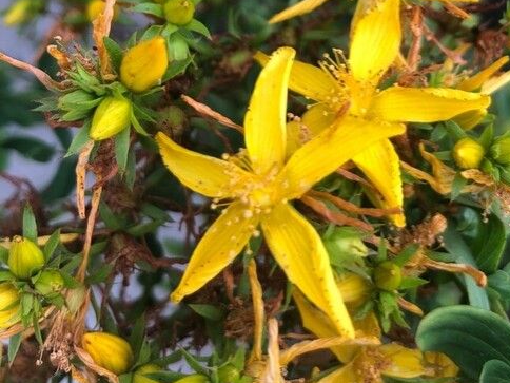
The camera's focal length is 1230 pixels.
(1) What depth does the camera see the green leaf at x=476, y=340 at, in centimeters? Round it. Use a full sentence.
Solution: The green leaf at x=476, y=340 has a depth from the camera of 12 cm.
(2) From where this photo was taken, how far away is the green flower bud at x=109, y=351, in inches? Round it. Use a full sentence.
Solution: From the viewpoint of this photo, the green flower bud at x=109, y=351 is 5 in away.
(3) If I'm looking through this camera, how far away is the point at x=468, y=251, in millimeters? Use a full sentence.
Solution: The camera is separated from the point at x=468, y=251 by 129 mm.
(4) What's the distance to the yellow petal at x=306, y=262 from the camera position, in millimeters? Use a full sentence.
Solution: The yellow petal at x=306, y=262 has a depth from the camera of 119 mm.
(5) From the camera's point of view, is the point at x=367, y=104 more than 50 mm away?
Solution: Yes
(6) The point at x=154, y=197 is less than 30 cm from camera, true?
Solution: Yes
